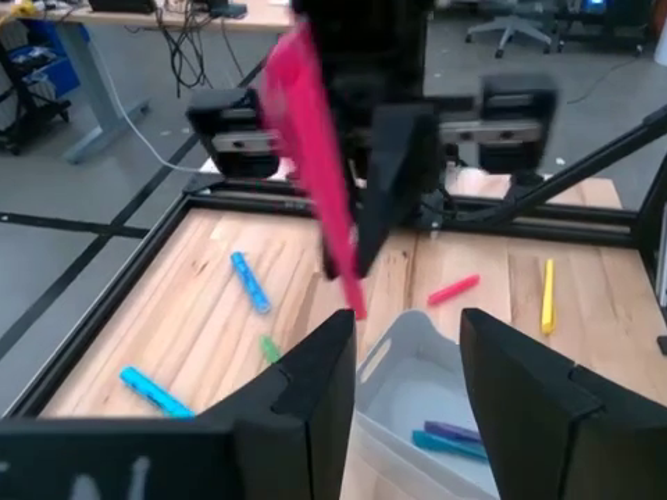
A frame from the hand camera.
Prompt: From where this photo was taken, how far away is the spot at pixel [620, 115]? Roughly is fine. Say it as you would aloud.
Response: two hundred fifty-seven centimetres

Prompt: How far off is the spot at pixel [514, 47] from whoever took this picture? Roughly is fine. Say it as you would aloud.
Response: three hundred forty-one centimetres

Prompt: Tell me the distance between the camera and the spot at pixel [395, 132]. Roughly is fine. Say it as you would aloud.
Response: twenty-one centimetres

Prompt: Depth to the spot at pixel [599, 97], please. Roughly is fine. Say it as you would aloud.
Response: two hundred seventy-five centimetres

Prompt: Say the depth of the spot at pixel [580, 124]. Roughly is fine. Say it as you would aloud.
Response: two hundred fifty-three centimetres

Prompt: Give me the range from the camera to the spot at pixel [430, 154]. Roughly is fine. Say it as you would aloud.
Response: twenty-two centimetres

